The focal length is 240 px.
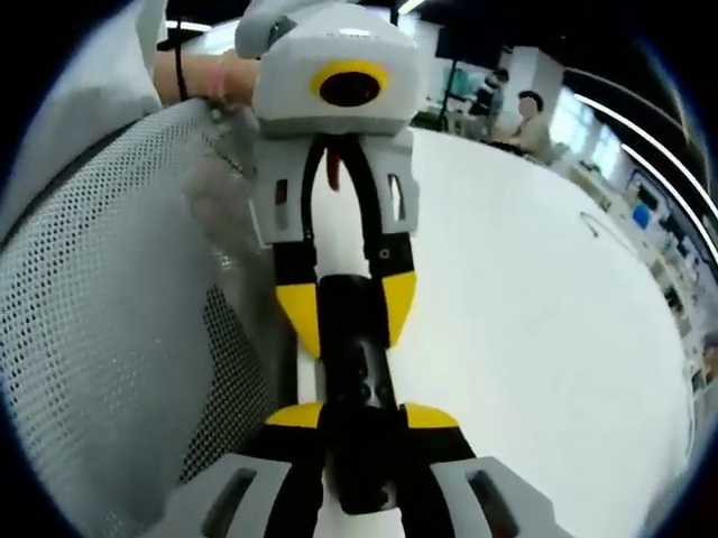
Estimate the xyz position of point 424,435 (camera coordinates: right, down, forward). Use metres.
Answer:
(0.023, 0.053, 0.072)

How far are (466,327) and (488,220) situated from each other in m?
0.186

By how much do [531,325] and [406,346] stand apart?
12.5cm

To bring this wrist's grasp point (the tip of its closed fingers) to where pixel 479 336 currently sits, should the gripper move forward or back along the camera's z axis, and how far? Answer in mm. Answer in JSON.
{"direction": "forward", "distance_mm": 36}

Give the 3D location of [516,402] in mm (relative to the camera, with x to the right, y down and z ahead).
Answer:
(113, 83, 129)

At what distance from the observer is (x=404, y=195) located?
0.123 m

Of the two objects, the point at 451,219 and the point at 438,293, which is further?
the point at 451,219

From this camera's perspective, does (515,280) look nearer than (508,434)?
No

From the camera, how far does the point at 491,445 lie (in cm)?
11.1

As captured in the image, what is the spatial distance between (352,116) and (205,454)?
7.63 inches

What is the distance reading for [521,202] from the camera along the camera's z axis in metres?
0.343

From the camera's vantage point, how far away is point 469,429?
0.119 metres

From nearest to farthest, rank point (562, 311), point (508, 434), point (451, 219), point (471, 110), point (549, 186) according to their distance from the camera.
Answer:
point (508, 434) → point (562, 311) → point (451, 219) → point (549, 186) → point (471, 110)

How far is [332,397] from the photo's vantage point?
0.115 meters

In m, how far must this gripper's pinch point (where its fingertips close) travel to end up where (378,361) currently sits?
0.014

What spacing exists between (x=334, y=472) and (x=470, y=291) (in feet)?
0.570

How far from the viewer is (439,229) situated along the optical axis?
0.807 feet

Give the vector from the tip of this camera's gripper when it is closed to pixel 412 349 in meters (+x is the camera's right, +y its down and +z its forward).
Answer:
(0.024, -0.014, 0.027)

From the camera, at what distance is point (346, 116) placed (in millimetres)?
85

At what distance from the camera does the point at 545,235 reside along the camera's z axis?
280 millimetres

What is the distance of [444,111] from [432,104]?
35.9 cm

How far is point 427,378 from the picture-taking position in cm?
14.1

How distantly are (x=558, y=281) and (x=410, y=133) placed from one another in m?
0.250

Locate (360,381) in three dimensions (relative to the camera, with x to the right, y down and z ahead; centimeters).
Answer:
(0.0, 4.9, 11.9)

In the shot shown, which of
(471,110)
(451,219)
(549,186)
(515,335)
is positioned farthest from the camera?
(471,110)

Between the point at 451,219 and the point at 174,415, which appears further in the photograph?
the point at 451,219

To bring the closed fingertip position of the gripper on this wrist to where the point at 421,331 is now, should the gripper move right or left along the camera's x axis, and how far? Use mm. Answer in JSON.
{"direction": "right", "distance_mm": 32}
